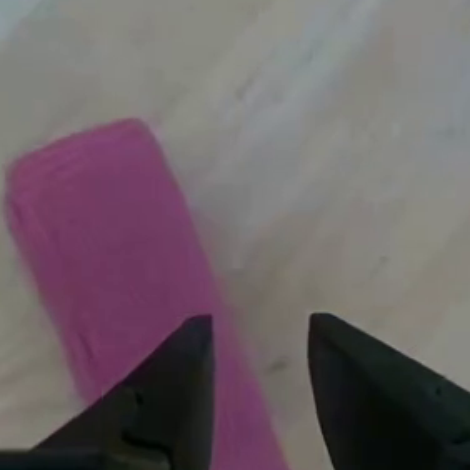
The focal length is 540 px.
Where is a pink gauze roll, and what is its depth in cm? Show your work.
Position in the image: (95, 204)
Endpoints: (70, 367), (222, 303)
Apparent span = √((222 - 70)² + (367 - 303)²) = 165 px
True span ≈ 4.4 cm
Distance from the camera = focal length · true span / apparent span = 540 · 4.4 / 165 = 14.4 cm
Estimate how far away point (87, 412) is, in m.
0.067
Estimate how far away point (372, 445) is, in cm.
7.5
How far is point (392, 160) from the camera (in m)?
0.175
